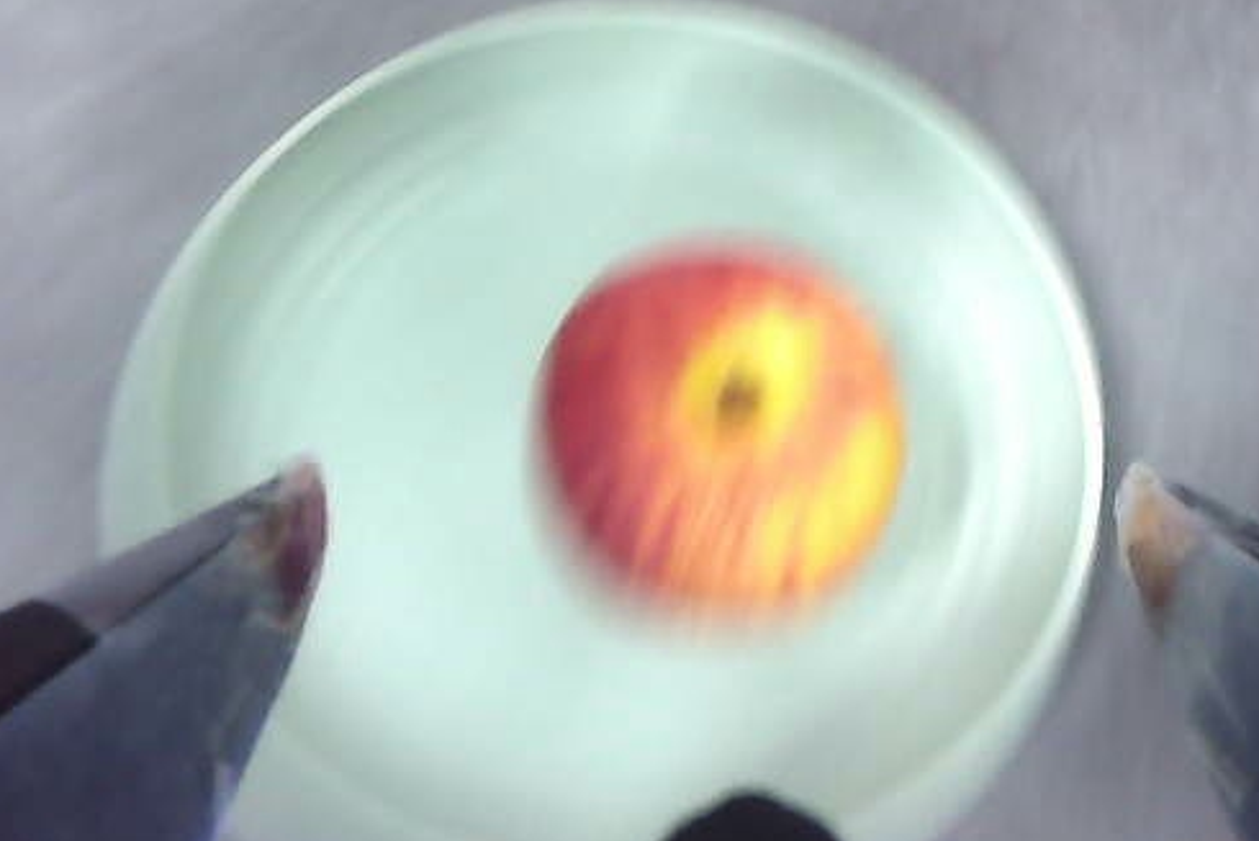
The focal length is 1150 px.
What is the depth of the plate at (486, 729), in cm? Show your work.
Real span ≈ 21.6 cm
Opposite edges: (109, 447), (1098, 447)
Apparent span = 1098 - 109 = 989 px
Distance from the camera = focal length × real span / apparent span = 1150 × 21.6 / 989 = 25.1 cm
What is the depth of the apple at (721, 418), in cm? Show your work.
Real span ≈ 6.2 cm
Opposite edges: (721, 250), (721, 610)
Apparent span = 610 - 250 = 360 px
Distance from the camera = focal length × real span / apparent span = 1150 × 6.2 / 360 = 19.8 cm
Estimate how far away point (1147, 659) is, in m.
0.243
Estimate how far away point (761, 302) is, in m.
0.201
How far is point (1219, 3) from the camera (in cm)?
30.3
